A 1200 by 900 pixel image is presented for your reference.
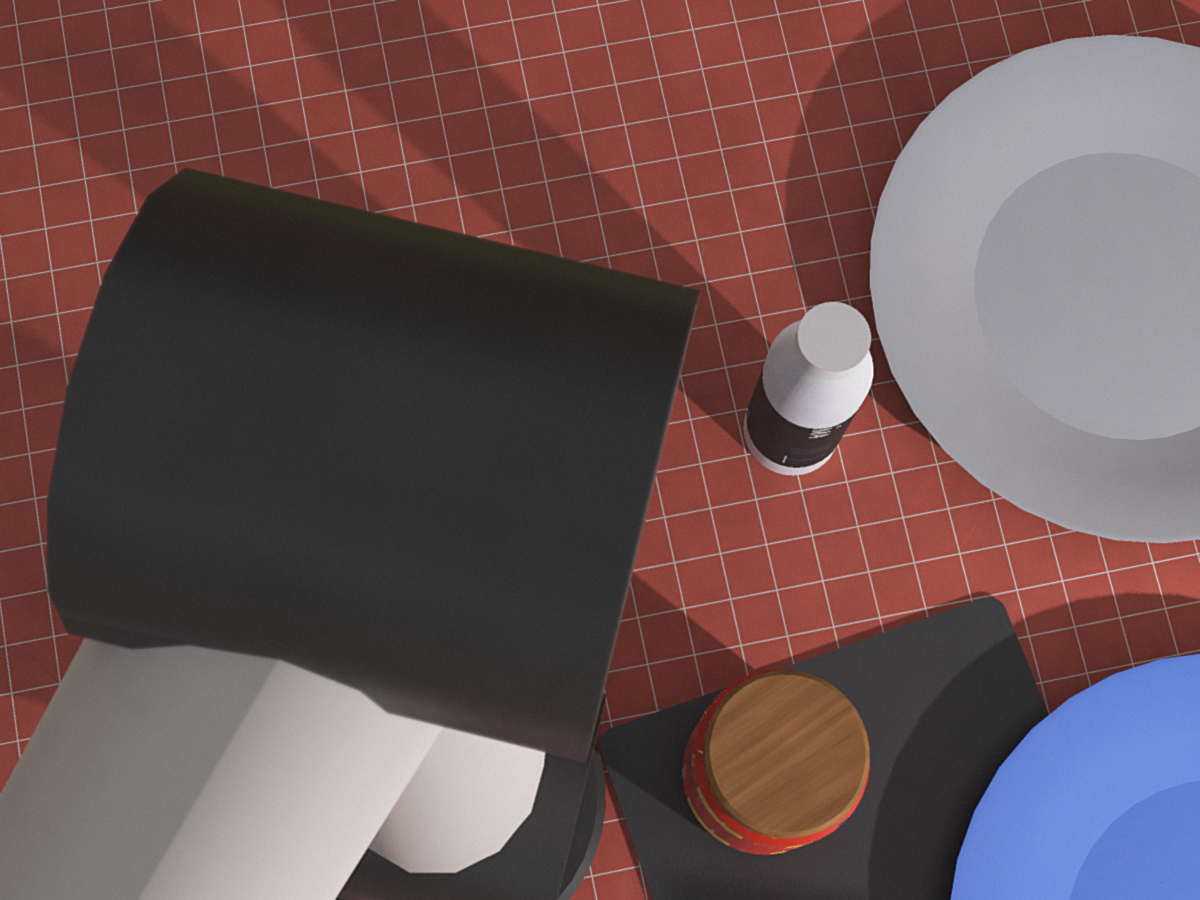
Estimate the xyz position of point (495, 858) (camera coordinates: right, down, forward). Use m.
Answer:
(-0.040, 0.157, 0.728)

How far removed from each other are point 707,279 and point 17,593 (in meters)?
0.362

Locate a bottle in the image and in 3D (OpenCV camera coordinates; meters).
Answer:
(809, 389), at (0.088, -0.025, 0.797)

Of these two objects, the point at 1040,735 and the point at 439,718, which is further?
the point at 1040,735

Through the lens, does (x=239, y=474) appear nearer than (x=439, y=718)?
Yes

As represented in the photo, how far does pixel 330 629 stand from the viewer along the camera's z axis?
37.8cm

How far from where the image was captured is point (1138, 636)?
89.5 centimetres

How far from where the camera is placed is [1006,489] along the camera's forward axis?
887 millimetres

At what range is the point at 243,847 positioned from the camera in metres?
0.408

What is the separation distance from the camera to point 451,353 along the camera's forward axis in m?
0.370

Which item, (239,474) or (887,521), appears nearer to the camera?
(239,474)

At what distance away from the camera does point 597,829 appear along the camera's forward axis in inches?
32.83

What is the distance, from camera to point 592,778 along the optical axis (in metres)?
0.838

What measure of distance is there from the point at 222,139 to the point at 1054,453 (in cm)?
43.6

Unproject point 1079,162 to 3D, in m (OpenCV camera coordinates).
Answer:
(0.240, -0.144, 0.950)

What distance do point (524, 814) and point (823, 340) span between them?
22.6cm

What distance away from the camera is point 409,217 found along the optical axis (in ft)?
3.078

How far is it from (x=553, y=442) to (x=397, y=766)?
0.096 metres
